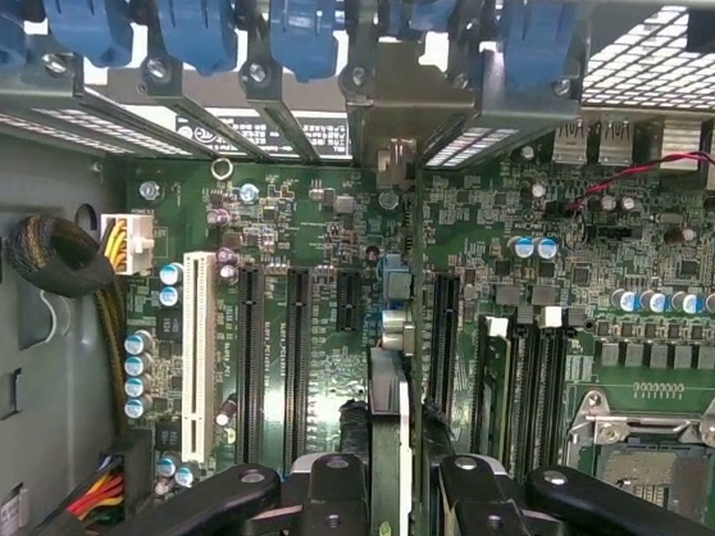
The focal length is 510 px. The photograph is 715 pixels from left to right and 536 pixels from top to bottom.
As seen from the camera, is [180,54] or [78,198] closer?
[180,54]

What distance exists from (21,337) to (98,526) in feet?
0.266

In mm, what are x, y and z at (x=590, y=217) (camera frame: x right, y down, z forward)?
(98, -21, 210)

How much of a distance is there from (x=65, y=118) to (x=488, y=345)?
16.8cm

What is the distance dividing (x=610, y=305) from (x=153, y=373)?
19.7 centimetres

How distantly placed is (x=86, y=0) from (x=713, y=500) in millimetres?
285

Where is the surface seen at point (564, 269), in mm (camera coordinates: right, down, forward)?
(88, 1, 213)

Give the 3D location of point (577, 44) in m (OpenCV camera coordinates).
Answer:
(0.044, -0.045, 0.099)

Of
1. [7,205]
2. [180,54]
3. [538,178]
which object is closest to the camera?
[180,54]

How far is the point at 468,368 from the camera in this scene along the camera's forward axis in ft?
0.707

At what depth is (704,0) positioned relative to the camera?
6.0 cm

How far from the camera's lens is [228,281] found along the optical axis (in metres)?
0.210

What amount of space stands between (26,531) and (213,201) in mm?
133

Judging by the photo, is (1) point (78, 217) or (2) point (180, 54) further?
(1) point (78, 217)

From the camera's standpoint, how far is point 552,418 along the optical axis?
0.216 meters

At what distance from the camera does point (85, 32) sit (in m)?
0.088

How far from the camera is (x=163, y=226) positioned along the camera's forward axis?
21.1 cm

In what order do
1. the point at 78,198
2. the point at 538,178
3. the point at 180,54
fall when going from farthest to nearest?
the point at 538,178, the point at 78,198, the point at 180,54

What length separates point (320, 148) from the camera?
17.7 centimetres

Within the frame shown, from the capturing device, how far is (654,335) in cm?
21.4

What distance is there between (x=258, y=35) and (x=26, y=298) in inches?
4.84

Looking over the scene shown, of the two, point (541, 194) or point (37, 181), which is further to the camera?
point (541, 194)

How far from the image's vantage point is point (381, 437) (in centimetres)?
13.3
